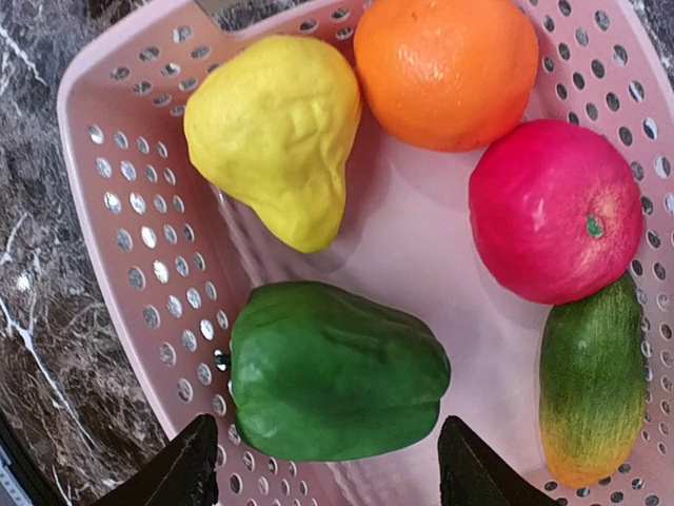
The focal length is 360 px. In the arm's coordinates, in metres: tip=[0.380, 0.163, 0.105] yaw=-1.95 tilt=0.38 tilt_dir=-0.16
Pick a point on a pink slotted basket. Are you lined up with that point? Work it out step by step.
Pink slotted basket: at (179, 252)
Spot straight below the gripper: (335, 397)
Error right in the image ≈ -0.071 m
Error up in the image ≈ 0.048 m
Image right, in the arm's axes = (cos(yaw), sin(yaw)) = (cos(-1.95), sin(-1.95)) = (-0.370, -0.929)
Image up, in the arm's axes = (-sin(yaw), cos(yaw)) = (0.929, -0.370)
Move = error right * image right + error up * image up = -0.071 * (-0.370, -0.929) + 0.048 * (0.929, -0.370) = (0.071, 0.048) m
New position = tip + move = (0.380, 0.163) + (0.071, 0.048) = (0.451, 0.211) m
Distance to move = sqrt(0.071^2 + 0.048^2) = 0.086 m
Lined up (within 0.02 m)? 0.086 >= 0.02, so no
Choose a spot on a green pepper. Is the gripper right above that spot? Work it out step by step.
Green pepper: at (340, 376)
Spot straight below the gripper: (335, 397)
Error right in the image ≈ 0.001 m
Error up in the image ≈ 0.007 m
Image right, in the arm's axes = (cos(yaw), sin(yaw)) = (cos(-1.95), sin(-1.95)) = (-0.370, -0.929)
Image up, in the arm's axes = (-sin(yaw), cos(yaw)) = (0.929, -0.370)
Move = error right * image right + error up * image up = 0.001 * (-0.370, -0.929) + 0.007 * (0.929, -0.370) = (0.006, -0.004) m
New position = tip + move = (0.380, 0.163) + (0.006, -0.004) = (0.386, 0.159) m
Distance to move = sqrt(0.006^2 + (-0.004)^2) = 0.007 m
Lined up (within 0.02 m)? 0.007 < 0.02, so yes
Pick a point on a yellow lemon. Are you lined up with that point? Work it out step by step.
Yellow lemon: at (272, 120)
Spot straight below the gripper: (335, 397)
Error right in the image ≈ -0.020 m
Error up in the image ≈ 0.093 m
Image right, in the arm's axes = (cos(yaw), sin(yaw)) = (cos(-1.95), sin(-1.95)) = (-0.370, -0.929)
Image up, in the arm's axes = (-sin(yaw), cos(yaw)) = (0.929, -0.370)
Move = error right * image right + error up * image up = -0.020 * (-0.370, -0.929) + 0.093 * (0.929, -0.370) = (0.094, -0.016) m
New position = tip + move = (0.380, 0.163) + (0.094, -0.016) = (0.474, 0.147) m
Distance to move = sqrt(0.094^2 + (-0.016)^2) = 0.095 m
Lined up (within 0.02 m)? 0.095 >= 0.02, so no
